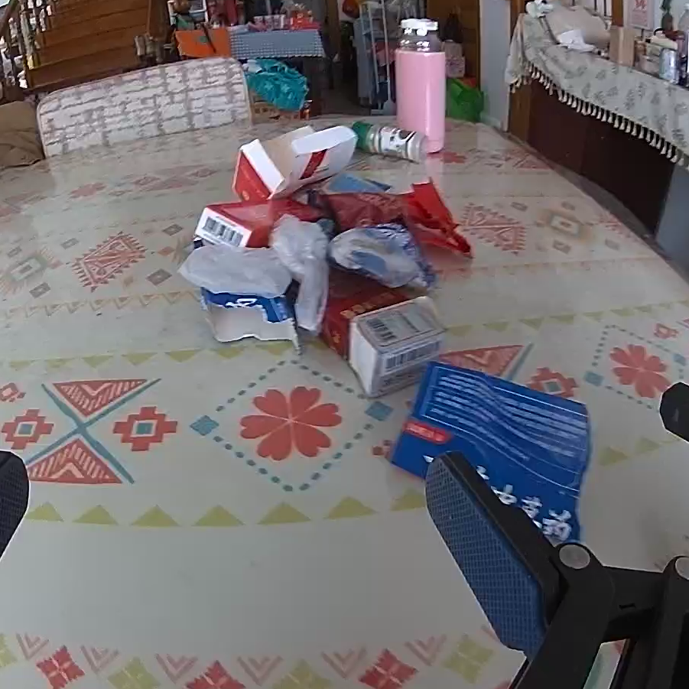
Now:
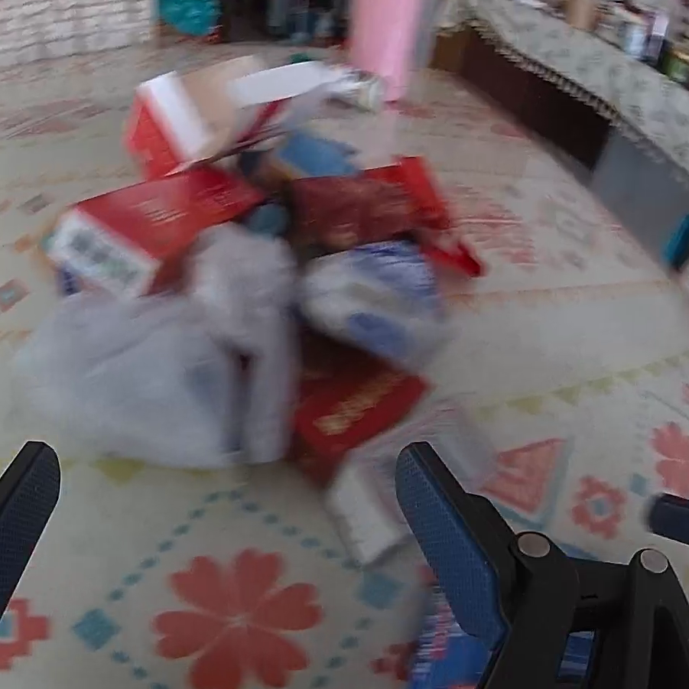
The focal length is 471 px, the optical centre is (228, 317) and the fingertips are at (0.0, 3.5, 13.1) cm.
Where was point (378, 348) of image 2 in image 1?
[368, 270]
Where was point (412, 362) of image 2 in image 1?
[392, 279]
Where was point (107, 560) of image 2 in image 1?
[216, 393]
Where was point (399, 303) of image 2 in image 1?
[383, 248]
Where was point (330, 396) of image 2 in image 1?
[348, 303]
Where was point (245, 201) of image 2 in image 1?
[312, 216]
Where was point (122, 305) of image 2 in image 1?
[234, 250]
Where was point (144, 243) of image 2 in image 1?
[245, 223]
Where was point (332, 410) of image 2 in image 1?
[348, 309]
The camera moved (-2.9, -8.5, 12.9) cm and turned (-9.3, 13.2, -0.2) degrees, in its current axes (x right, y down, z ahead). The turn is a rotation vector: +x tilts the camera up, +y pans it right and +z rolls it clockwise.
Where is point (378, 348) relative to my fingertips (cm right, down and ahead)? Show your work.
In image 1: (368, 270)
Lens distortion: small
Corrected for the turn = (368, 270) rotated by (9.3, -13.2, 0.2) degrees = (258, 194)
Parallax in y = 194 - 348 = -154 px
Pixels from centre = 194 - 317 = -123 px
Depth = (focal length × move down - pixels from centre × move ahead) / parallax = (471 × (-8.5) - (-123) × 12.9) / (-154) = (-4003.5 - (-1586.7)) / (-154) = -2416.8 / (-154) = 15.7 cm
Right of the camera ≈ 5.2 cm
Down from the camera ≈ 1.0 cm
From the fingertips = (right, down, depth) - fingertips = (5.2, 1.0, 15.7) - (0.0, 3.5, 13.1) = (5.2, -2.5, 2.6) cm
Between the fingers? no
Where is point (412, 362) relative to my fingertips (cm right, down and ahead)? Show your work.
In image 1: (392, 279)
Lens distortion: small
Corrected for the turn = (392, 279) rotated by (9.3, -13.2, 0.2) degrees = (280, 204)
Parallax in y = 204 - 362 = -158 px
Pixels from centre = 204 - 317 = -113 px
Depth = (focal length × move down - pixels from centre × move ahead) / parallax = (471 × (-8.5) - (-113) × 12.9) / (-158) = (-4003.5 - (-1457.7)) / (-158) = -2545.8 / (-158) = 16.1 cm
Right of the camera ≈ 6.7 cm
Down from the camera ≈ 1.6 cm
From the fingertips = (right, down, depth) - fingertips = (6.7, 1.6, 16.1) - (0.0, 3.5, 13.1) = (6.7, -1.9, 3.0) cm
Between the fingers? no
